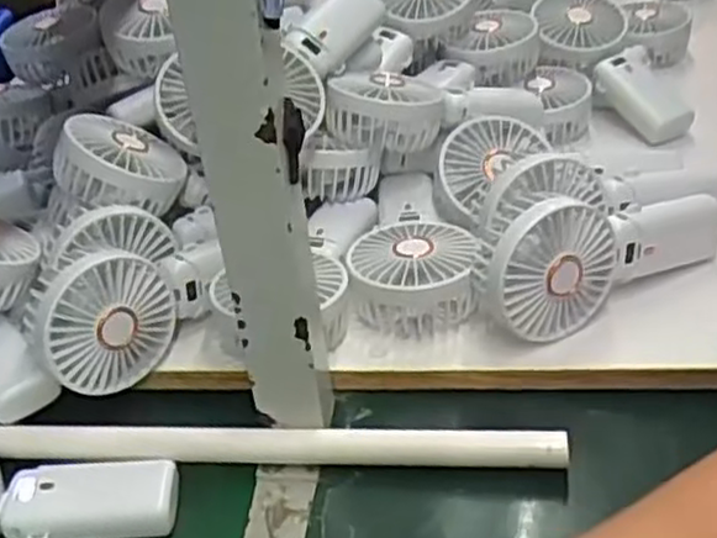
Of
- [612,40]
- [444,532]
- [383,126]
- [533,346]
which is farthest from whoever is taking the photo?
[612,40]

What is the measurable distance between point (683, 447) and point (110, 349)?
0.35 metres

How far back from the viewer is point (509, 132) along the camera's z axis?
64.3cm

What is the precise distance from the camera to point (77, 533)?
1.542ft

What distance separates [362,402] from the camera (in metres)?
0.55

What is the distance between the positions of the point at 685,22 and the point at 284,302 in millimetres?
606

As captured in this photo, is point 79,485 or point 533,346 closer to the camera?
point 79,485

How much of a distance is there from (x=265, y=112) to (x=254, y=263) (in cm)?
8.7

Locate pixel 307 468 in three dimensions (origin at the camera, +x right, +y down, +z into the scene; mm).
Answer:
(-29, 114, 497)

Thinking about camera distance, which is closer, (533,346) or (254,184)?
(254,184)

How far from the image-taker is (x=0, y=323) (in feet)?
1.81

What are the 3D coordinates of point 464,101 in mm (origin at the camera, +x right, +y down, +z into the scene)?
(80, -126, 655)

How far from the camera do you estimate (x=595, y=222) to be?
0.52 meters

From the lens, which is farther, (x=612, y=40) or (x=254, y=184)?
(x=612, y=40)

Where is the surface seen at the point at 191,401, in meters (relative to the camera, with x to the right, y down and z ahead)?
(-0.105, 0.083, 0.544)

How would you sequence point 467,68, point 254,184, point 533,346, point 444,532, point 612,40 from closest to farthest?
point 254,184
point 444,532
point 533,346
point 467,68
point 612,40

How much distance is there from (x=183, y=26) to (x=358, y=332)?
0.26 meters

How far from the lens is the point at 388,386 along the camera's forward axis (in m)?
0.54

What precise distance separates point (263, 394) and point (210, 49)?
0.675ft

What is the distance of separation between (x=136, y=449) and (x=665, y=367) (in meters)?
0.32

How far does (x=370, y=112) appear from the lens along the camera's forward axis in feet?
1.99

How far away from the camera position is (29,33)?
0.73m

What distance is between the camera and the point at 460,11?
72.0cm
